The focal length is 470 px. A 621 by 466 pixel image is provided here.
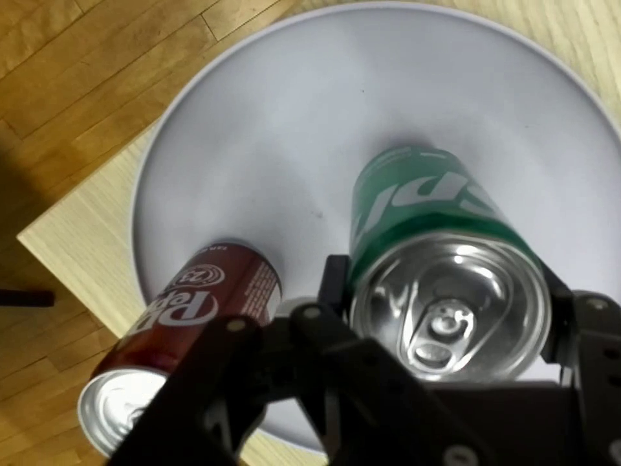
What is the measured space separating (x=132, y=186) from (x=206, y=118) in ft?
0.209

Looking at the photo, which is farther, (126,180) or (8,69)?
(8,69)

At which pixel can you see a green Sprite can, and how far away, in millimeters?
(416, 195), 154 millimeters

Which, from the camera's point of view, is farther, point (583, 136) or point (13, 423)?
point (13, 423)

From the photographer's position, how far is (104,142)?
3.463 ft

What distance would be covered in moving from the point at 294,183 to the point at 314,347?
0.148 m

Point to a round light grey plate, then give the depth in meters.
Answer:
[286, 97], 0.225 meters

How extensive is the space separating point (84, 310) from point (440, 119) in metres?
1.243

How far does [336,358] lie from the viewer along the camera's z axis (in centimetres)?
9.4

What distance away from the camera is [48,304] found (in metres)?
1.249

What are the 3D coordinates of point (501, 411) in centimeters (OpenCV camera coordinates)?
(3.5, 3.3, 8.5)

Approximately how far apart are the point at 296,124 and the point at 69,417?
149.9 cm

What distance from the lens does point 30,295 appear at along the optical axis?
1.228m

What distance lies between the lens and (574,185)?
0.722ft

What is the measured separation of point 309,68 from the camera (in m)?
0.217

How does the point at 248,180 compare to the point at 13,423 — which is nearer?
the point at 248,180

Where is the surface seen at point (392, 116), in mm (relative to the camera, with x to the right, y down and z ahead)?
(39, -56, 223)

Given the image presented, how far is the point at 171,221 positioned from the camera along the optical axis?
0.854 ft

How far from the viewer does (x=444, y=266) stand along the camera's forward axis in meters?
0.133
